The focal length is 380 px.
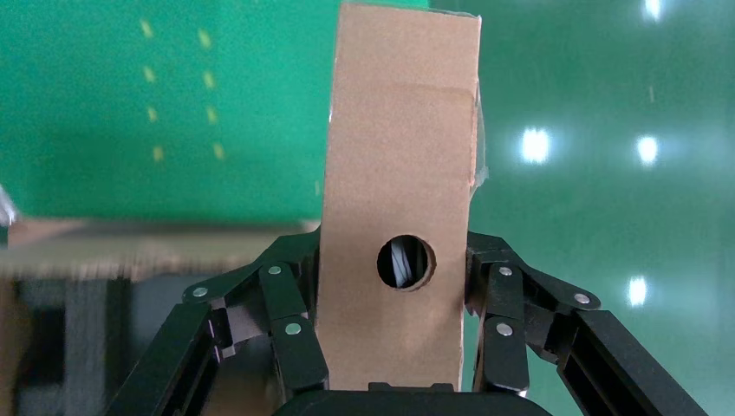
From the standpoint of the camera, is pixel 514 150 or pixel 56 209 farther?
pixel 514 150

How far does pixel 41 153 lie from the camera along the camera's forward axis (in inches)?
18.53

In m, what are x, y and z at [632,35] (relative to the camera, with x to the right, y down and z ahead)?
(0.501, -0.339, 0.715)

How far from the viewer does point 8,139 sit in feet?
1.508

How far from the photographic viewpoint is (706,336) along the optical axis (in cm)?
83.9

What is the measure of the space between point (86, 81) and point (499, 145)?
2.019 ft

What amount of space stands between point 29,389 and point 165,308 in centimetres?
15.8

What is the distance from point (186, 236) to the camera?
45.8 cm

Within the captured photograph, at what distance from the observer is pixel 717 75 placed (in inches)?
30.78

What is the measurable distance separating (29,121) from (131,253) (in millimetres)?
258

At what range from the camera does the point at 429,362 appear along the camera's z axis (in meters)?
0.127

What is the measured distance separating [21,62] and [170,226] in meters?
0.261

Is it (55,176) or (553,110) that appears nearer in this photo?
(55,176)

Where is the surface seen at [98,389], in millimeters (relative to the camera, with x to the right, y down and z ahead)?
(-326, 213, 449)

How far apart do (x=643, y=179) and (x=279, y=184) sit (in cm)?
70.6

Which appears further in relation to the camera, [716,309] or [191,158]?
[716,309]

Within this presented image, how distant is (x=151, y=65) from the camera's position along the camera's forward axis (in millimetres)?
498

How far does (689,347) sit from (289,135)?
961mm

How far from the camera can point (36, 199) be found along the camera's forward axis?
473 mm

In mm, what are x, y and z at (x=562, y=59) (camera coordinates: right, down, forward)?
(346, -275, 675)

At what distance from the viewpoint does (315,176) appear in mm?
572
